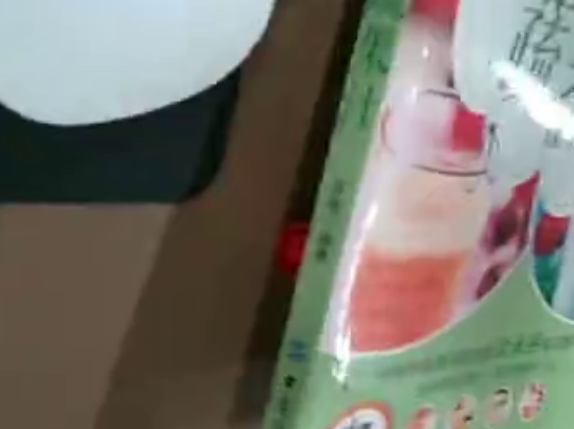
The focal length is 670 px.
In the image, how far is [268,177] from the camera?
0.172 meters

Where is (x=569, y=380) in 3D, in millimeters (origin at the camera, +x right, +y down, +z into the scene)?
(114, 67, 257)

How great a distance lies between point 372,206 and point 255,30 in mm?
53

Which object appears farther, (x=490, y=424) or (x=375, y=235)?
(x=490, y=424)

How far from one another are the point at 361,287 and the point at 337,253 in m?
0.013

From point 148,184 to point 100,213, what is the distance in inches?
0.48

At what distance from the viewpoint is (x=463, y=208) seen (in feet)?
0.608

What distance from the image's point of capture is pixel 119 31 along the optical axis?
114 mm

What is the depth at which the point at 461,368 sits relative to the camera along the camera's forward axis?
20.9cm

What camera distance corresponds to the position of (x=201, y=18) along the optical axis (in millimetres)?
122

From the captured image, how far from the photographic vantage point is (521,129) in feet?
0.627

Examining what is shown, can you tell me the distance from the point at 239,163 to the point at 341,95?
33mm

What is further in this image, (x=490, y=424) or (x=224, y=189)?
(x=490, y=424)

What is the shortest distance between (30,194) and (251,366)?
9.0 cm

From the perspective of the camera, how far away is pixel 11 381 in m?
0.151

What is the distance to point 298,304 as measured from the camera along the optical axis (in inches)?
6.66

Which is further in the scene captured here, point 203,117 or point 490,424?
point 490,424

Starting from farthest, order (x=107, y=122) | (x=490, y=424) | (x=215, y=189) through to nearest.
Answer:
(x=490, y=424), (x=215, y=189), (x=107, y=122)

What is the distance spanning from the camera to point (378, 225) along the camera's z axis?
0.166 meters

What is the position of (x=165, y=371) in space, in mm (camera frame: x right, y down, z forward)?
(-32, 42, 178)

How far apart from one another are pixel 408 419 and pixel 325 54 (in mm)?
111

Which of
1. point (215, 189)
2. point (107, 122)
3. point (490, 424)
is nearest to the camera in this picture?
point (107, 122)

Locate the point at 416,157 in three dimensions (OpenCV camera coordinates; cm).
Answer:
(3.2, -1.4, 16.7)
